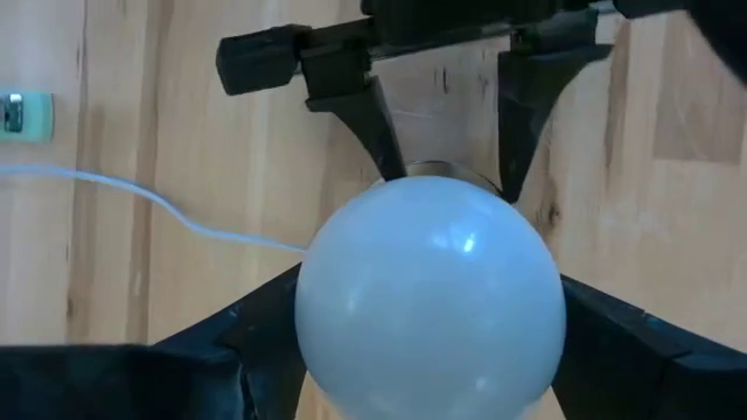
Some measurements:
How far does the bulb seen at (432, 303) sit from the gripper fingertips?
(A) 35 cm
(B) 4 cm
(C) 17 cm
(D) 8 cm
B
